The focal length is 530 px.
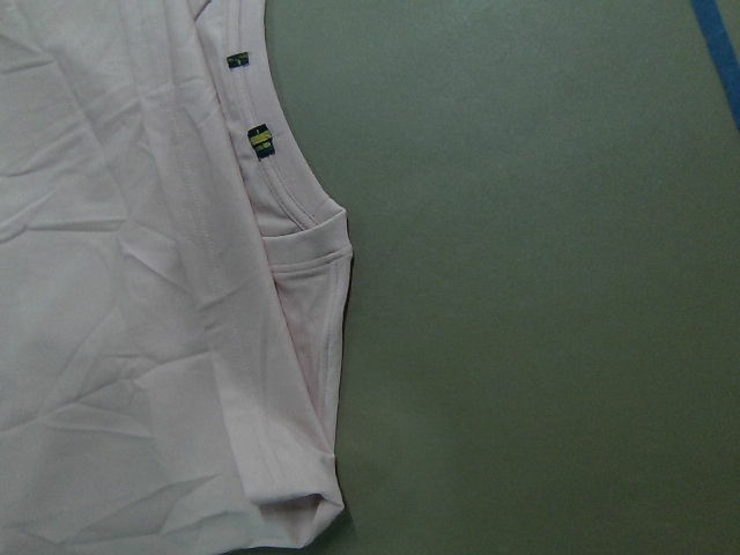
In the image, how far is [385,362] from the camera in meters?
0.277

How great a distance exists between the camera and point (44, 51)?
337 millimetres

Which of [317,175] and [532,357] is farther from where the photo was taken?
[317,175]

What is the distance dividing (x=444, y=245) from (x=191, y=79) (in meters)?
0.174

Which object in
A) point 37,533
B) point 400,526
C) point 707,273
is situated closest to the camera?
point 707,273

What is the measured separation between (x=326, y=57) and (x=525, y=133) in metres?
0.116

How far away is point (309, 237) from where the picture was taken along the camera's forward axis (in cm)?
28.5

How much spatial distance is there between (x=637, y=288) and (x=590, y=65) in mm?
111

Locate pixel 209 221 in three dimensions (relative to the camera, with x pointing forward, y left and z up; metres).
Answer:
(0.297, 0.090, 0.030)

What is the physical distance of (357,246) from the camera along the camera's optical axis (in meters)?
0.284

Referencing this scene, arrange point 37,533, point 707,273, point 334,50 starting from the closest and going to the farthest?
point 707,273 → point 334,50 → point 37,533

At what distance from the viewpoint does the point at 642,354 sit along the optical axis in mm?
248

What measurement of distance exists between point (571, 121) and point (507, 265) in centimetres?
7.7

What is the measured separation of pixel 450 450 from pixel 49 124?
0.308m

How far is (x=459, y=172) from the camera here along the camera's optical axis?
27.3 cm

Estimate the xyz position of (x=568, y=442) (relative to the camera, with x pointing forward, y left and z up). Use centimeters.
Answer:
(25.4, -9.3, -7.9)

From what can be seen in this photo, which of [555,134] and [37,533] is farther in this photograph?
[37,533]

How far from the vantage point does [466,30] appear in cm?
27.6

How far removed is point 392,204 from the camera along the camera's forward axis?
28.1cm

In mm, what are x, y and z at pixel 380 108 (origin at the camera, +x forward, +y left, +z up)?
(285, -5, 89)

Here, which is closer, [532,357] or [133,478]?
[532,357]

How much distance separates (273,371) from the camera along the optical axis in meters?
0.285

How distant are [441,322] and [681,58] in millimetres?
169
